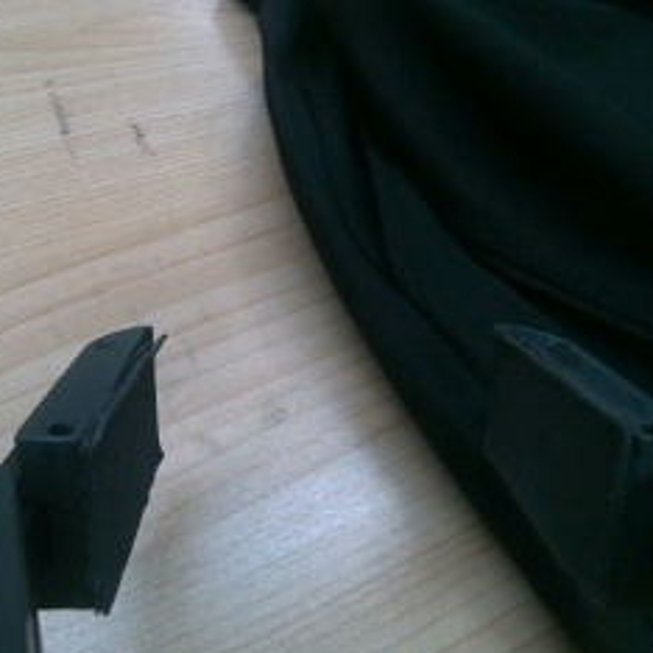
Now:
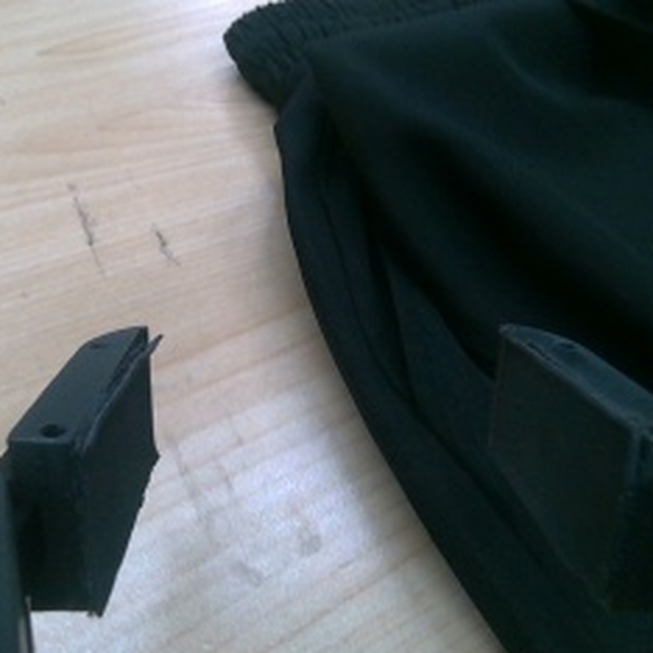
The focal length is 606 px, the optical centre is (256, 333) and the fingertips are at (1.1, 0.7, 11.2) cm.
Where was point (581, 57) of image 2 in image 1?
out of view
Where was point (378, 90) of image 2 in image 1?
out of view
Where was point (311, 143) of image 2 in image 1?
[294, 24]
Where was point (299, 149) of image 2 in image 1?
[281, 32]
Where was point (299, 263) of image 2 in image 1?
[282, 161]
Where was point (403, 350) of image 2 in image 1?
[383, 228]
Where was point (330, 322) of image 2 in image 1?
[314, 215]
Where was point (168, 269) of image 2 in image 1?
[143, 158]
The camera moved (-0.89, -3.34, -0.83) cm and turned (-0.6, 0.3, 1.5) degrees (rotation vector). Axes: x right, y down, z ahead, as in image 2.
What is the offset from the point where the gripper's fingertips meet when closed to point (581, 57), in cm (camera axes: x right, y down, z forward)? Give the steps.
Match in image 1: out of view, so can't triangulate
Depth: about 19.7 cm
Right of the camera: about 10.7 cm
Down from the camera: about -9.1 cm
From the fingertips = (right, down, depth) - fingertips = (10.7, -9.1, 19.7) - (1.1, 0.7, 11.2) = (9.6, -9.8, 8.5) cm
Between the fingers? no
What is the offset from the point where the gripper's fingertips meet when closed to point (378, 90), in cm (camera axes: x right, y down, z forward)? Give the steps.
Match in image 1: out of view, so can't triangulate
Depth: about 16.5 cm
Right of the camera = (x - centre x) * depth / focal length = (378 - 256) * 16.5 / 606 = 3.3 cm
Down from the camera = (y - centre y) * depth / focal length = (90 - 333) * 16.5 / 606 = -6.6 cm
From the fingertips = (right, down, depth) - fingertips = (3.3, -6.6, 16.5) - (1.1, 0.7, 11.2) = (2.2, -7.3, 5.3) cm
Between the fingers? no
